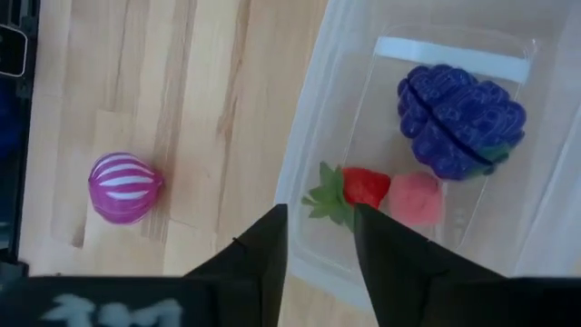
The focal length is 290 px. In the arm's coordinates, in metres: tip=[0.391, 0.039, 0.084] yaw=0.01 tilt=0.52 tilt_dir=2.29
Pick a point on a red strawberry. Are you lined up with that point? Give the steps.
Red strawberry: pixel (359, 191)
Spot straight below the gripper: (353, 196)
Offset right in the picture ~ 0.007 m
Offset up in the picture ~ 0.005 m
Picture right, in the arm's axes = (cos(yaw), sin(yaw)) = (cos(0.01), sin(0.01)) = (1.000, 0.010)
Picture up, in the arm's axes = (-sin(yaw), cos(yaw)) = (-0.010, 1.000)
Move = offset right * picture right + offset up * picture up = 0.007 * (1.000, 0.010) + 0.005 * (-0.010, 1.000) = (0.007, 0.005) m
Goal = tip + move = (0.391, 0.039) + (0.007, 0.005) = (0.398, 0.044) m
Distance to move = sqrt(0.007**2 + 0.005**2) = 0.009 m
Lined up (within 0.02 m)? 0.009 < 0.02, so yes
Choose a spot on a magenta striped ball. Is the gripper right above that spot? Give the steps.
Magenta striped ball: pixel (125, 183)
Spot straight below the gripper: (353, 196)
Offset right in the picture ~ -0.148 m
Offset up in the picture ~ 0.007 m
Picture right, in the arm's axes = (cos(yaw), sin(yaw)) = (cos(0.01), sin(0.01)) = (1.000, 0.010)
Picture up, in the arm's axes = (-sin(yaw), cos(yaw)) = (-0.010, 1.000)
Move = offset right * picture right + offset up * picture up = -0.148 * (1.000, 0.010) + 0.007 * (-0.010, 1.000) = (-0.148, 0.006) m
Goal = tip + move = (0.391, 0.039) + (-0.148, 0.006) = (0.243, 0.045) m
Distance to move = sqrt((-0.148)**2 + 0.006**2) = 0.148 m
Lined up (within 0.02 m)? 0.148 >= 0.02, so no
